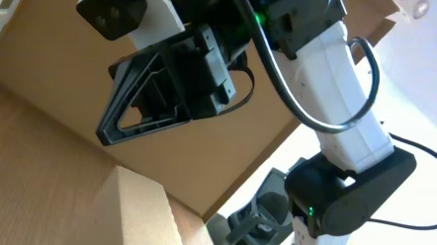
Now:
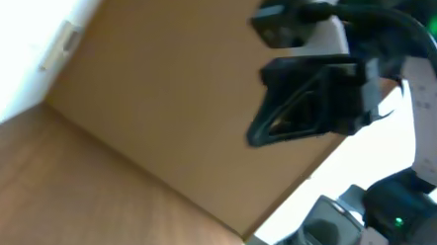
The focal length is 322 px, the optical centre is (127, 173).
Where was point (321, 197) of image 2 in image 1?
[272, 169]
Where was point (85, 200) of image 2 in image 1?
[31, 189]
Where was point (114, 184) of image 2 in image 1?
[66, 167]
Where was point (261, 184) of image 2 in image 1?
[222, 163]
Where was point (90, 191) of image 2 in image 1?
[37, 177]
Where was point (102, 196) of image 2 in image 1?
[52, 182]
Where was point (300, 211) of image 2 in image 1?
[253, 184]
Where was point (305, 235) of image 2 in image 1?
[257, 207]
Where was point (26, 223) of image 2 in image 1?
out of view
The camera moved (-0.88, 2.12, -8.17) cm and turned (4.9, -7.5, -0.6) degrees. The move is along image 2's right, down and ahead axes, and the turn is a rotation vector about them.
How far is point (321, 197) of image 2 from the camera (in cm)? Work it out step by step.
Same point in image 1: (272, 169)
Lens distortion: small
Without the rotation = (272, 169) rotated by (-4.9, 7.5, 0.6) degrees = (327, 199)
Disparity in x = 327 − 321 = 6 px, too small to triangulate
Depth by eye ≈ 245.1 cm
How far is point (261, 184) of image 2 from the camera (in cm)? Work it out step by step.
Same point in image 1: (222, 163)
Lens distortion: small
Without the rotation = (222, 163) rotated by (-4.9, 7.5, 0.6) degrees = (270, 192)
Disparity in x = 270 − 261 = 9 px, too small to triangulate
Depth by eye ≈ 105.0 cm
